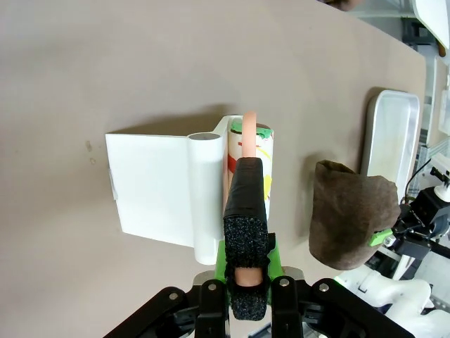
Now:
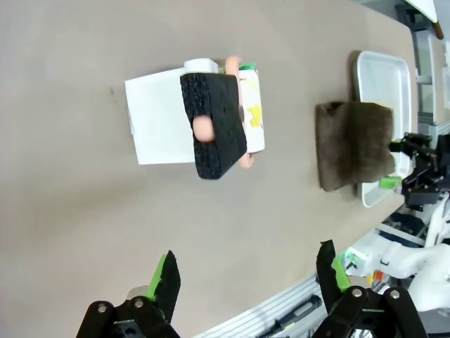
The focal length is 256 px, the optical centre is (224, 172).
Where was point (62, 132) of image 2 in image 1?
[30, 194]
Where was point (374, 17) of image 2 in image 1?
[397, 48]
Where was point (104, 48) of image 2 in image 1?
[79, 88]
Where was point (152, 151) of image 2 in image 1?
[138, 223]
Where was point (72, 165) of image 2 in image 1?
[45, 231]
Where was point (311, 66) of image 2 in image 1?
[327, 108]
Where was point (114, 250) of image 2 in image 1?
[97, 308]
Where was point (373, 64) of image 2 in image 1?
[387, 101]
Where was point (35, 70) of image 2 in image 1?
out of view
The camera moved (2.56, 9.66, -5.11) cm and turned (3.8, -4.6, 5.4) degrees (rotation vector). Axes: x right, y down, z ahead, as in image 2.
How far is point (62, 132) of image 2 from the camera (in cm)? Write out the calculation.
Match in image 1: (30, 194)
Lens distortion: too large to triangulate
Depth ≈ 25.1 cm
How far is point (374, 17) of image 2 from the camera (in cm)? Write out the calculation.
Match in image 1: (397, 48)
Lens distortion: too large to triangulate
Depth ≈ 47.8 cm
